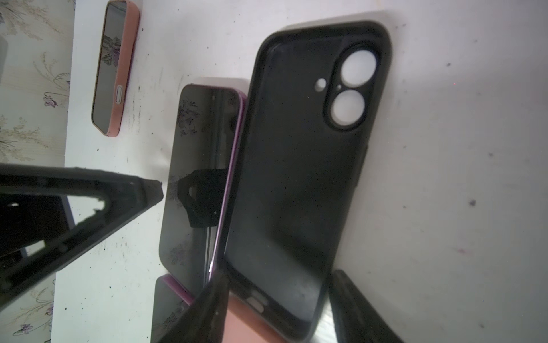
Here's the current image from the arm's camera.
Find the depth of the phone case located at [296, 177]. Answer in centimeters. Approx. 10.7 cm
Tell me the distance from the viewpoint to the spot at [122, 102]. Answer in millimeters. Approx. 235 mm
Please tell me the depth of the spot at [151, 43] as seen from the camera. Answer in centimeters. Approx. 20.6 cm
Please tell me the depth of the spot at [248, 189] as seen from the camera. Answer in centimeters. Approx. 12.4 cm
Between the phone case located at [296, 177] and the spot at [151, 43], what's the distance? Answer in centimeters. Approx. 21.9 cm
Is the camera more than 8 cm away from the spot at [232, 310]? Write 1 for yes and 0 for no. 1
